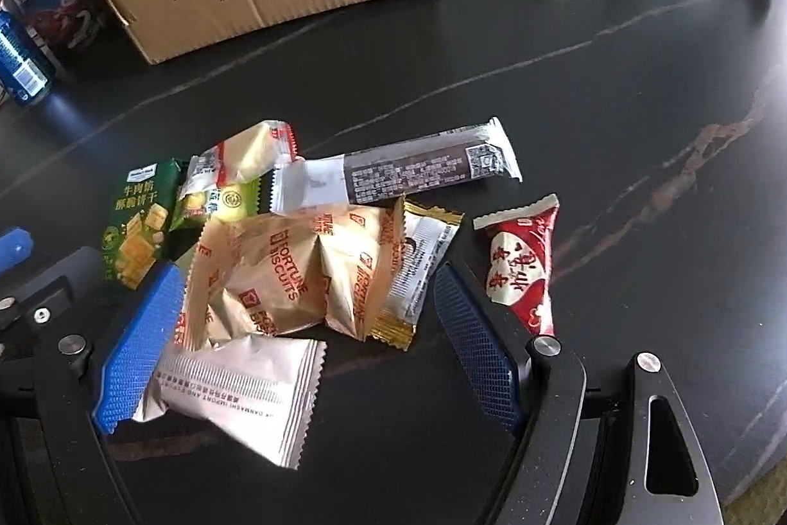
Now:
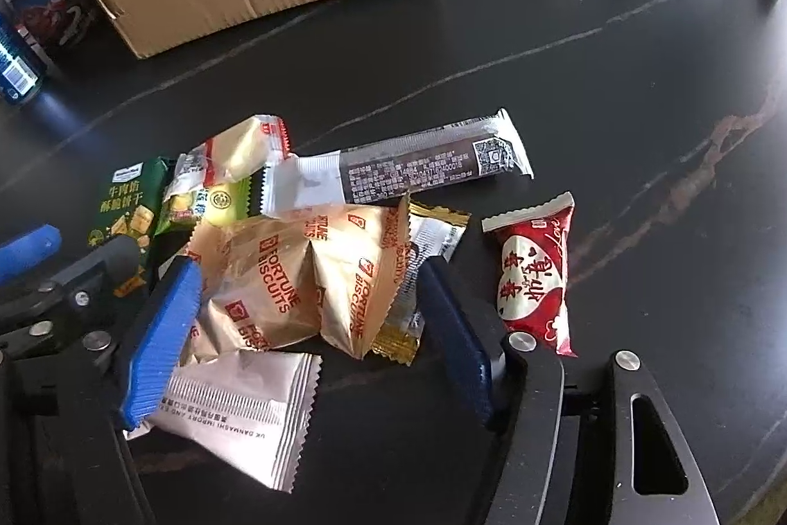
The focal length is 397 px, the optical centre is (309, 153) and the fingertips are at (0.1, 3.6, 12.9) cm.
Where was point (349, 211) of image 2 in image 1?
[351, 210]
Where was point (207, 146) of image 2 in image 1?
[218, 149]
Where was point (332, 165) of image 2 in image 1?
[337, 167]
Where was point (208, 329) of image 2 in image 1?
[222, 316]
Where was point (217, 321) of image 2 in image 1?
[230, 308]
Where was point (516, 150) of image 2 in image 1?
[506, 155]
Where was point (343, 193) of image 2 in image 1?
[347, 193]
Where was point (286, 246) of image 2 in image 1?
[295, 240]
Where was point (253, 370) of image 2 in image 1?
[263, 354]
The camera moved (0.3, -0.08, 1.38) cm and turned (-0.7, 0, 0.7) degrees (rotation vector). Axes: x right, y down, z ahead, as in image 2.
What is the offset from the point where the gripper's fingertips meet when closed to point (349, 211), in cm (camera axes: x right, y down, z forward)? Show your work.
In image 1: (351, 210)
Lens distortion: small
Corrected for the turn = (351, 210) rotated by (0.7, 0, -0.7) degrees = (352, 205)
Parallax in y = 205 − 211 = -6 px, too small to triangulate
Estimated depth ≈ 13.7 cm
Right of the camera = (x − centre x) × depth / focal length = (349 − 309) × 13.7 / 397 = 1.4 cm
Down from the camera = (y − centre y) × depth / focal length = (211 − 153) × 13.7 / 397 = 2.0 cm
Offset = (right, down, depth) − fingertips = (1.4, 2.0, 13.7) − (0.1, 3.6, 12.9) = (1.3, -1.6, 0.8) cm
Would closing now pinch that exact spot? maybe
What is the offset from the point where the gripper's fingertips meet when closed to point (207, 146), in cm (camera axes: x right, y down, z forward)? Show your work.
In image 1: (218, 149)
Lens distortion: too large to triangulate
Estimated depth ≈ 19.2 cm
Right of the camera ≈ -5.1 cm
Down from the camera ≈ -0.3 cm
Offset = (right, down, depth) − fingertips = (-5.1, -0.3, 19.2) − (0.1, 3.6, 12.9) = (-5.2, -3.9, 6.3) cm
Would closing now pinch that exact spot? no
